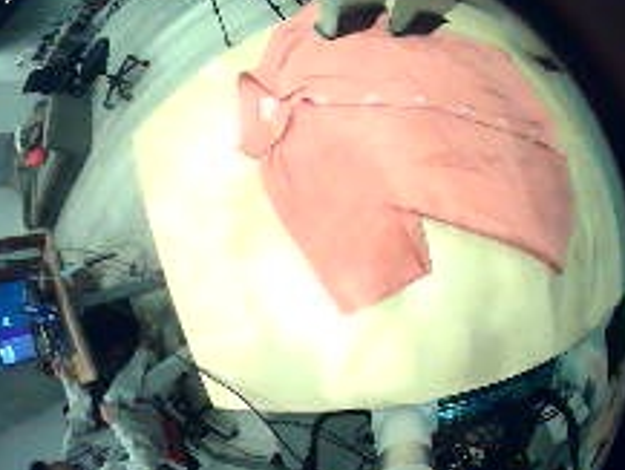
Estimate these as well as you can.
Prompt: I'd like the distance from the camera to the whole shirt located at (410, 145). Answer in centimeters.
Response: approx. 30.5 cm

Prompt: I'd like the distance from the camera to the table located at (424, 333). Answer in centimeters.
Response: approx. 30.4 cm

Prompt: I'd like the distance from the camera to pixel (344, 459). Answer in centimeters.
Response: approx. 62.1 cm

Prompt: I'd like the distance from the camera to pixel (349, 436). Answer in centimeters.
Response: approx. 63.0 cm

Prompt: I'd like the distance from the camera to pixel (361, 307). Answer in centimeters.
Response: approx. 32.2 cm

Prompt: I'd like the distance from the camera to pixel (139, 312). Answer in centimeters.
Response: approx. 128.1 cm

